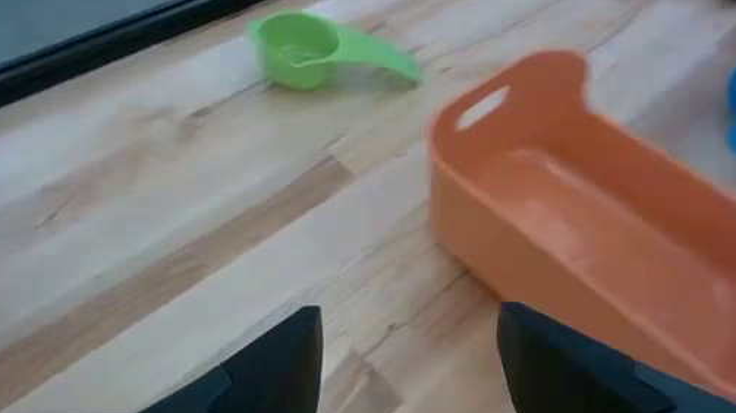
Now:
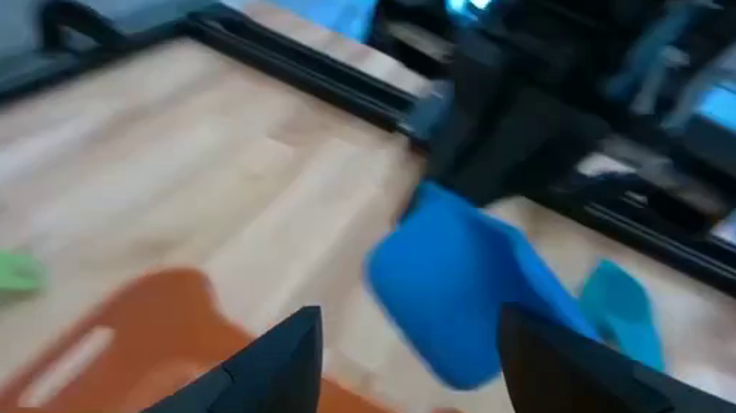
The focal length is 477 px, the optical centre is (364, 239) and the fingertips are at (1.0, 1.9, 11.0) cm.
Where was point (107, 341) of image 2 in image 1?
[503, 100]
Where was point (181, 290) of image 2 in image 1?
[561, 73]
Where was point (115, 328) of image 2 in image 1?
[509, 92]
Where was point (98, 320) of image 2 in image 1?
[503, 78]
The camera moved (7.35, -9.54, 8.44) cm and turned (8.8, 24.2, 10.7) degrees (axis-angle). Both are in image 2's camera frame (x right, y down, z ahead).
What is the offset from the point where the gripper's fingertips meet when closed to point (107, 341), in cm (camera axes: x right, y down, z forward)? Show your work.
Same point in image 1: (503, 100)
Lens distortion: small
Without the rotation = (503, 100) rotated by (-8.8, -24.2, -10.7) degrees = (277, 176)
Parallax in x = 277 − 107 = 170 px
Pixels from centre = 277 − 364 = -87 px
Depth = (focal length × move right − pixels from centre × move ahead) ÷ parallax = (477 × 7.35 − (-87) × 8.44) ÷ 170 = (3505.95 − (-734.28)) ÷ 170 = 4240.23 ÷ 170 = 24.9 cm
Right of the camera ≈ -13.6 cm
Down from the camera ≈ 5.4 cm
From the fingertips = (right, down, depth) − fingertips = (-13.6, 5.4, 24.9) − (1.0, 1.9, 11.0) = (-14.6, 3.5, 13.9) cm
Between the fingers? no
